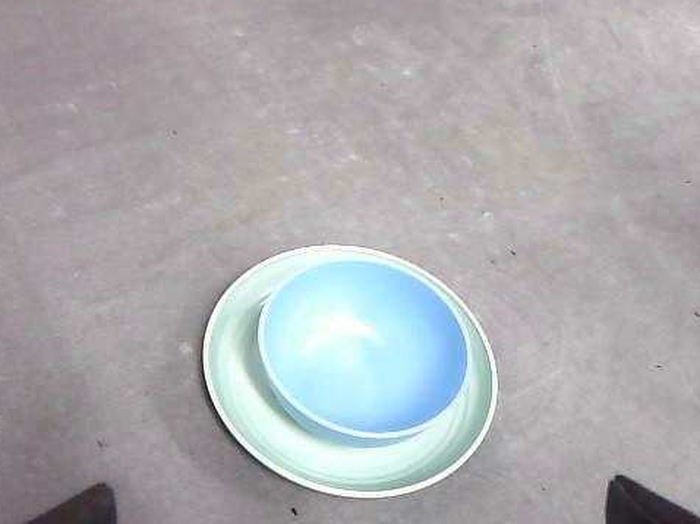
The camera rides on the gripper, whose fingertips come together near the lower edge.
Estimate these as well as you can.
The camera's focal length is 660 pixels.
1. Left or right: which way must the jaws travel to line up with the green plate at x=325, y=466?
My answer: left.
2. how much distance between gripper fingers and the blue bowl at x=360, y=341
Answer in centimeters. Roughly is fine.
Close to 35 cm.
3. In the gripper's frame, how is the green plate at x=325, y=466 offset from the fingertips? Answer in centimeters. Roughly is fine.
The gripper should go 3 cm to the left, 15 cm down and 26 cm forward.
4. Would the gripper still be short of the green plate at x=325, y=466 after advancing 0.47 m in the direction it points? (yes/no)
No
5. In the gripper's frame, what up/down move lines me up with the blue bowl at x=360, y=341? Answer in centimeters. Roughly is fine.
In gripper coordinates, the vertical correction needed to align with the blue bowl at x=360, y=341 is 10 cm down.
